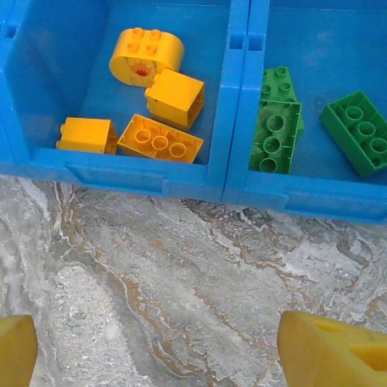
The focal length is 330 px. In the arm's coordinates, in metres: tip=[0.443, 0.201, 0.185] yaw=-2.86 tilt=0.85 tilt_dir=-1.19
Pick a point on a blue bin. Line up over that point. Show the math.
Blue bin: at (135, 174)
Going straight down, the gripper lands at: (181, 337)
Gap right in the picture ≈ -0.025 m
Gap up in the picture ≈ 0.106 m
Picture right, in the arm's axes = (cos(yaw), sin(yaw)) = (cos(-2.86), sin(-2.86)) = (-0.961, -0.278)
Picture up, in the arm's axes = (-sin(yaw), cos(yaw)) = (0.278, -0.961)
Move = gap right × picture right + gap up × picture up = -0.025 × (-0.961, -0.278) + 0.106 × (0.278, -0.961) = (0.053, -0.095) m
Goal = tip + move = (0.443, 0.201) + (0.053, -0.095) = (0.496, 0.106) m
Distance to move = √(0.053² + (-0.095)²) = 0.109 m
Lined up already (within 0.02 m)? 0.109 ≥ 0.02, so no
